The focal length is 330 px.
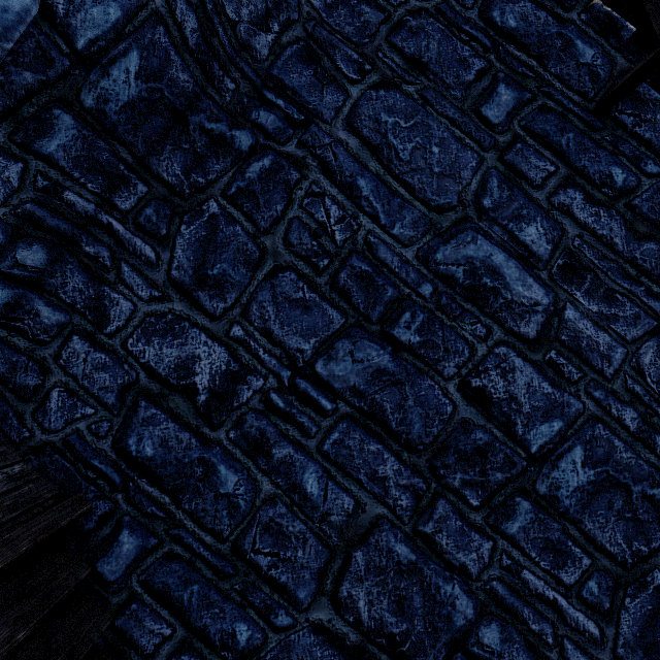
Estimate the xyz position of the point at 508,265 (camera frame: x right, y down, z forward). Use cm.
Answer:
(149, -54, 274)

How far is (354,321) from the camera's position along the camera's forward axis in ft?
8.96

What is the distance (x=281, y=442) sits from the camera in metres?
2.69

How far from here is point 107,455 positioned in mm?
2697

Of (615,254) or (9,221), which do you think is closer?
(9,221)

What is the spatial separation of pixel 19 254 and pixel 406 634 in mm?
4187

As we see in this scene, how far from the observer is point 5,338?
2666 mm

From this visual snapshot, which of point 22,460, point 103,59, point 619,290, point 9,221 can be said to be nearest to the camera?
point 103,59

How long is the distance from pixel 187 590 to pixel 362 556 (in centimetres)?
143

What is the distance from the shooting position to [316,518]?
2.67m

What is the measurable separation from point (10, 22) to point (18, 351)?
7.50 feet

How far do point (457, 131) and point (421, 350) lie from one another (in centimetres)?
188

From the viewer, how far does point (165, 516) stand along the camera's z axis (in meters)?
2.67

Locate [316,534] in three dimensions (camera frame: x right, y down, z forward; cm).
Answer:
(-11, 165, 266)

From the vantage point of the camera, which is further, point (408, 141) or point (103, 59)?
point (408, 141)

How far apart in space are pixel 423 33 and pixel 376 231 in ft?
5.82

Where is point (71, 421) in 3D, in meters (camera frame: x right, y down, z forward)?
(-2.12, 0.75, 2.71)

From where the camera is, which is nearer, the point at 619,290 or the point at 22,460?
the point at 22,460

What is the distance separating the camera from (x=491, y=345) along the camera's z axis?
8.91ft

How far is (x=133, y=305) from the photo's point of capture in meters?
2.75

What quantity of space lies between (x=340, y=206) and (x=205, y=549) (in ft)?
9.88

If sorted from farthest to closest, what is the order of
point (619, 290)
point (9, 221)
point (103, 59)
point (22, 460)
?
point (619, 290), point (22, 460), point (9, 221), point (103, 59)

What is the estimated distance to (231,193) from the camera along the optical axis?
2785 mm
